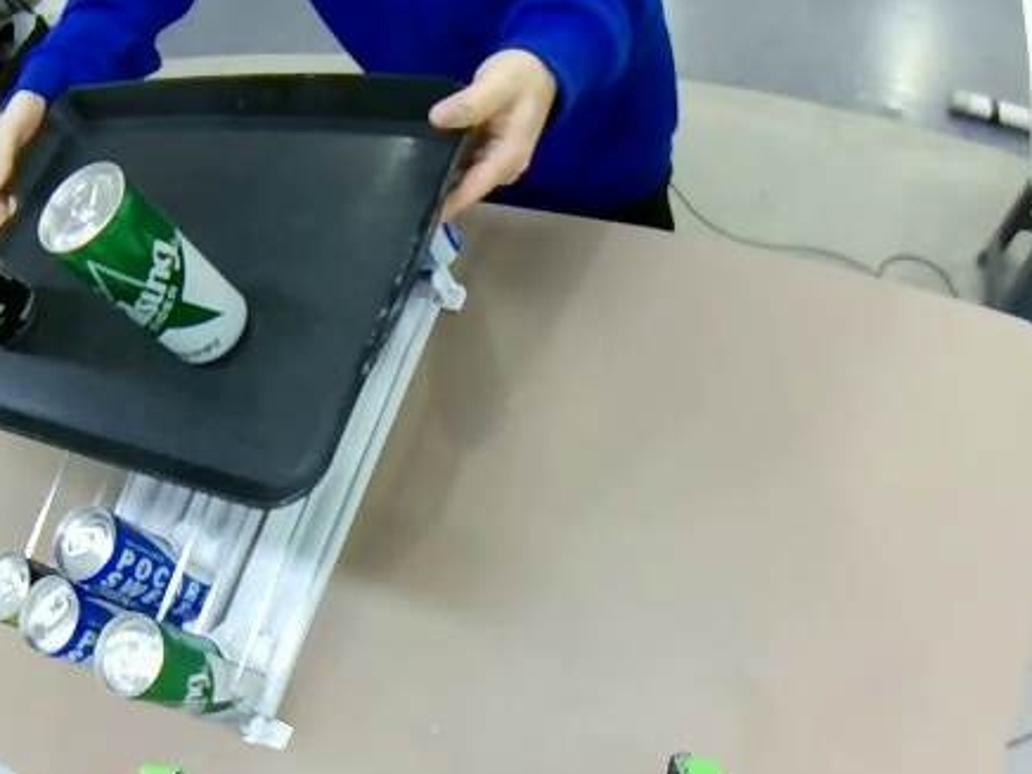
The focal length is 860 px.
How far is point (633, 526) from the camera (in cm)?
57.6
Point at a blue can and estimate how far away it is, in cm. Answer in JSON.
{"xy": [65, 618], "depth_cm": 51.1}
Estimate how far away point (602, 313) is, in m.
0.633
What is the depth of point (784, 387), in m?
0.576
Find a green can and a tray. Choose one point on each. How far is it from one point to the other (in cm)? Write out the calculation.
Green can: pixel (155, 663), depth ≈ 48.1 cm
Tray: pixel (308, 181), depth ≈ 52.4 cm
Gap in the image plane ≈ 31.4 cm
Depth gap = 52.4 - 48.1 = 4.3 cm
Straight-line distance = √(gap in the image plane² + depth gap²) = √(31.4² + 4.3²) = 31.7 cm
